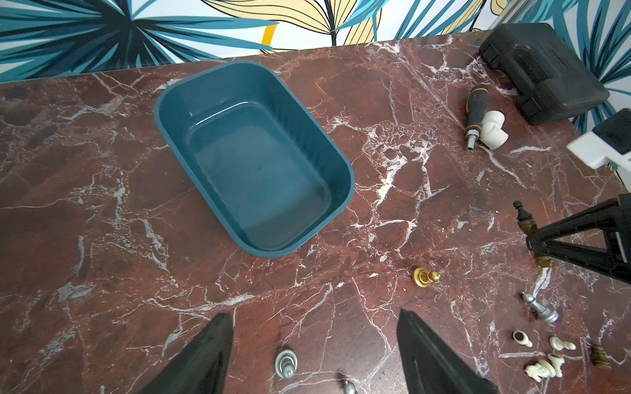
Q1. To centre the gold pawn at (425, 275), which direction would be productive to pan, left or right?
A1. right

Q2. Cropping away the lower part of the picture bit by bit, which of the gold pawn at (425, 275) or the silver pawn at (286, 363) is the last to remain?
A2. the gold pawn

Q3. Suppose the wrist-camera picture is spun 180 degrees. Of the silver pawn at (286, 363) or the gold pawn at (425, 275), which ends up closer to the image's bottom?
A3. the gold pawn

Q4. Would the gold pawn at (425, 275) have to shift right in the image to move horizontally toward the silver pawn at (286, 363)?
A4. no

